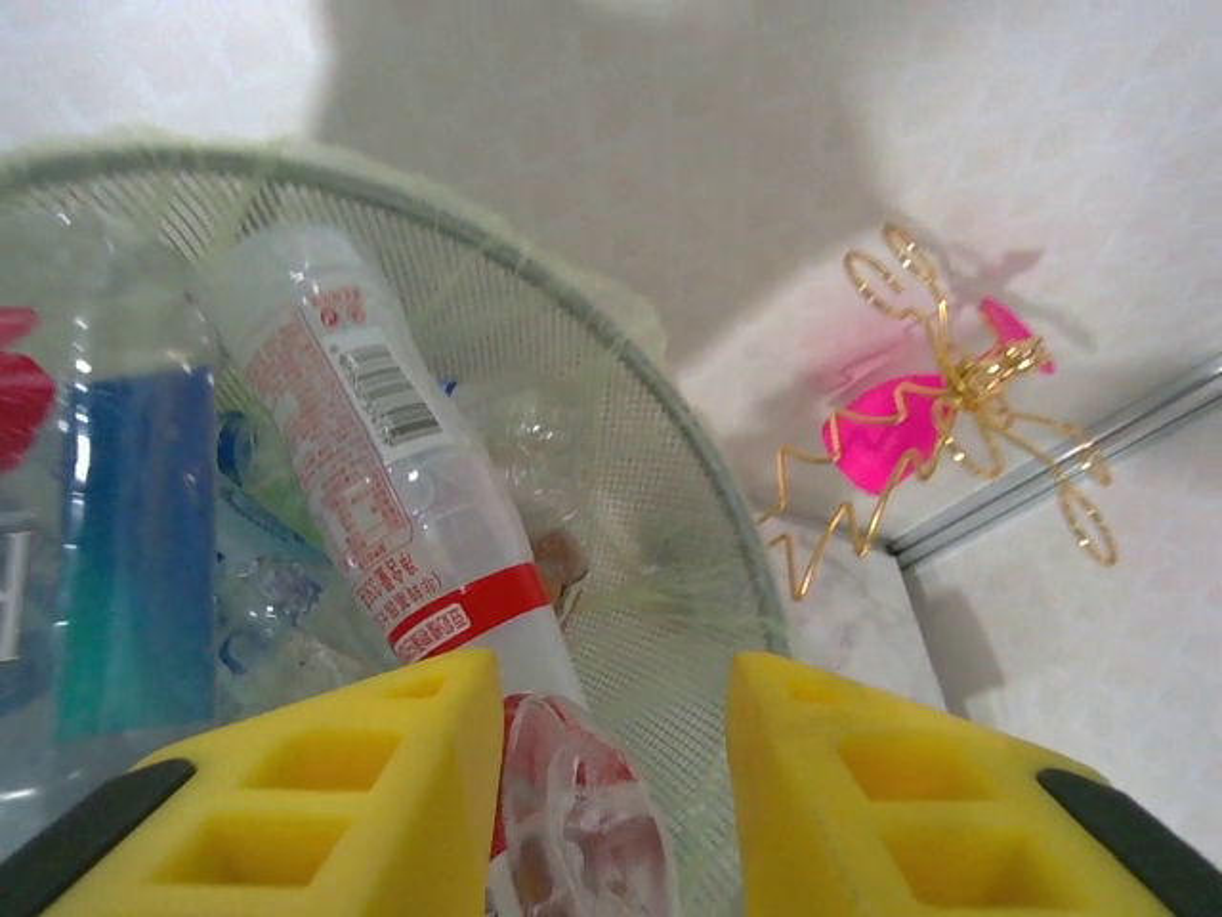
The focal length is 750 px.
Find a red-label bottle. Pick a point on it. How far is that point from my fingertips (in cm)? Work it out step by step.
Where the fingertips would meet: at (615, 688), depth ≈ 9.5 cm
Red-label bottle: at (384, 480), depth ≈ 20.5 cm
Forward = object depth − fingertip depth = 20.5 − 9.5 = 11.0 cm
Right of the fingertips ≈ -6.2 cm
Down from the fingertips ≈ -2.3 cm
Distance = √(forward² + right² + down²) = √(11.0² + (-6.2)² + (-2.3)²) = 12.8 cm
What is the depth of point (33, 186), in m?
0.18
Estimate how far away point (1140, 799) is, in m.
0.68
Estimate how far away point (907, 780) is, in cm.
7.1
